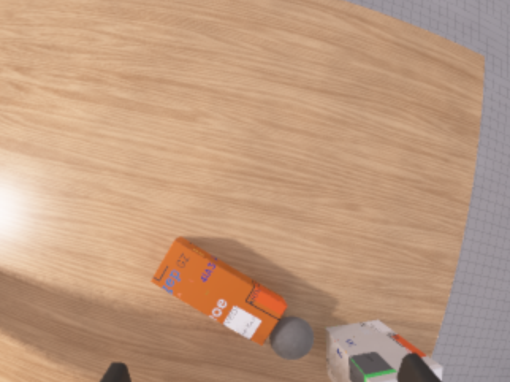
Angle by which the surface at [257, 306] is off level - 0°
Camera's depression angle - 85°
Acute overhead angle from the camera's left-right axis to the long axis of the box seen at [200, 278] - 31°
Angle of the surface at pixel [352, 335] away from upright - 0°
